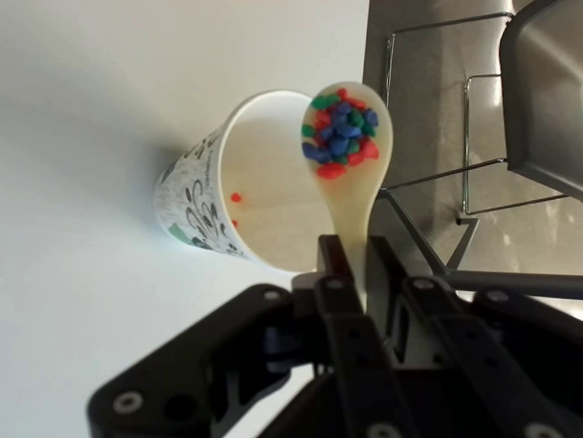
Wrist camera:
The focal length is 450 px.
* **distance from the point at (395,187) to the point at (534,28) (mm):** 574
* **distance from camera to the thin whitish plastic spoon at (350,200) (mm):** 171
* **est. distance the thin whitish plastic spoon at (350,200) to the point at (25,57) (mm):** 205
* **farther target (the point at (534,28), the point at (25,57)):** point at (534,28)
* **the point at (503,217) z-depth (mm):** 1890
